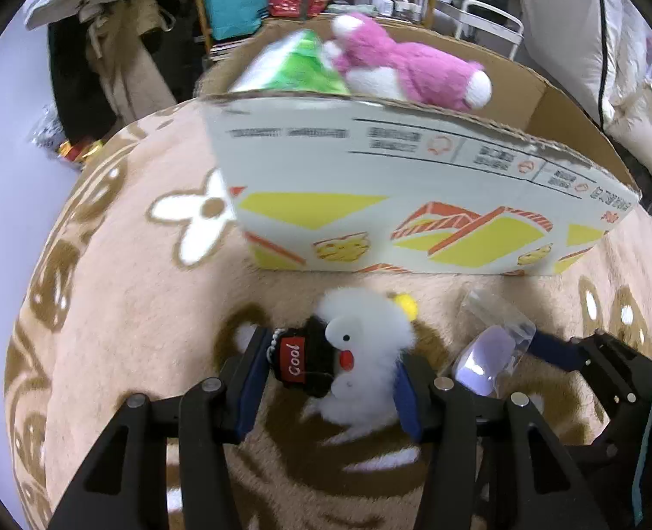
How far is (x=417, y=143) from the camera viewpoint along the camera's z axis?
0.07 meters

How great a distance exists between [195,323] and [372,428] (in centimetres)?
11.7

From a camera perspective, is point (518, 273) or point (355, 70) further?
point (518, 273)

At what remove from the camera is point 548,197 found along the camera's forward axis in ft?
0.28

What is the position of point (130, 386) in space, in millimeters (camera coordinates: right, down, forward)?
(-122, 76, 121)

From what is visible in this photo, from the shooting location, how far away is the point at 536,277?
16.5 cm

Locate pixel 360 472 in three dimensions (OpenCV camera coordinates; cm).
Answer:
(1.9, 11.4, 11.3)

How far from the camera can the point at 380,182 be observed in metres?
0.09

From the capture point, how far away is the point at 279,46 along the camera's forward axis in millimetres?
78

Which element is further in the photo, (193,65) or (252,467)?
(193,65)

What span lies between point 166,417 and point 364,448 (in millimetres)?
105

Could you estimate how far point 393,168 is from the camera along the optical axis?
85 mm

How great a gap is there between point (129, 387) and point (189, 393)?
0.10 m

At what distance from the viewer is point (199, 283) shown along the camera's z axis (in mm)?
154

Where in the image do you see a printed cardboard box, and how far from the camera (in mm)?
[417, 190], 94 mm

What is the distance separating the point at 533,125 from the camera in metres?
0.17

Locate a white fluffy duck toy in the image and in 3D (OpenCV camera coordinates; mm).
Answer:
(365,354), at (15, 33, 94)

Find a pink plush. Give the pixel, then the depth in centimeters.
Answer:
[409, 68], 9.8 centimeters

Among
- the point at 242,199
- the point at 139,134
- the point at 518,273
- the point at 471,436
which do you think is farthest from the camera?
the point at 139,134

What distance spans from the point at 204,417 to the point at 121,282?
0.496 ft
